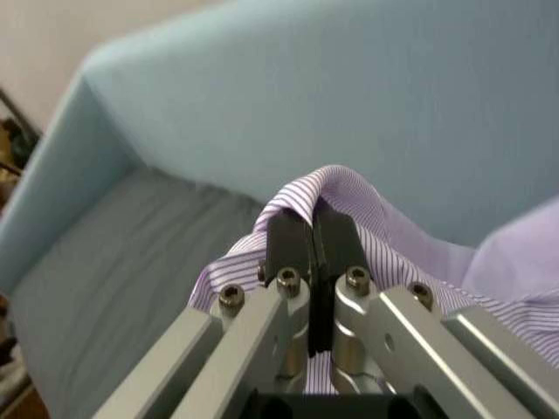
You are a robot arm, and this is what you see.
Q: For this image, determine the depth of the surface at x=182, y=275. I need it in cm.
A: 60.9cm
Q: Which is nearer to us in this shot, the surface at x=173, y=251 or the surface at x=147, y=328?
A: The surface at x=147, y=328
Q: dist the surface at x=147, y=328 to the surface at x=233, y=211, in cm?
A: 26.9cm
